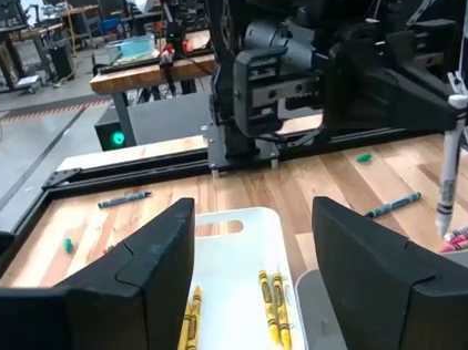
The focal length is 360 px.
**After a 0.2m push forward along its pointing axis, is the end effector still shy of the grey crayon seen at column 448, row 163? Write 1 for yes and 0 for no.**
0

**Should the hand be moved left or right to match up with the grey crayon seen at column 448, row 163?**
right

